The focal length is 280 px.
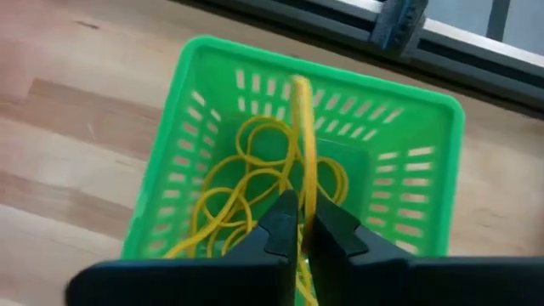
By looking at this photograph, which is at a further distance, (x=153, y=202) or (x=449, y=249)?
(x=449, y=249)

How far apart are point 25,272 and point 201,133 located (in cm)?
12.0

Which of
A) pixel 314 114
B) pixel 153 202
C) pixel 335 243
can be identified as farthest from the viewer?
pixel 314 114

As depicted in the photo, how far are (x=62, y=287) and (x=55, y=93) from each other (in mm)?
105

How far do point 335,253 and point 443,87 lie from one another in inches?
5.86

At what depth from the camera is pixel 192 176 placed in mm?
131

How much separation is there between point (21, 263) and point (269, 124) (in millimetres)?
149

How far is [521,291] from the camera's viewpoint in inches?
1.38

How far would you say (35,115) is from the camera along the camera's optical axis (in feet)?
0.501

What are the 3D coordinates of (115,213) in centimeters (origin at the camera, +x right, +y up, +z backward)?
(-8.8, -3.3, -14.9)

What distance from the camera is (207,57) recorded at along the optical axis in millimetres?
107

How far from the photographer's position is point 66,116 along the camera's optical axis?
0.154 m

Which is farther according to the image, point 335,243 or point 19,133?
point 19,133

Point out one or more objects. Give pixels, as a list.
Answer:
- yellow rubber band (299, 127)

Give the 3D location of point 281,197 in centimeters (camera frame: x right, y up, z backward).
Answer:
(0.2, -1.5, -9.1)

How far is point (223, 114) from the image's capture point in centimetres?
14.9

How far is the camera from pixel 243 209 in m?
0.148

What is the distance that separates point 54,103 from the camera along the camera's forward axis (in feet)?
0.506
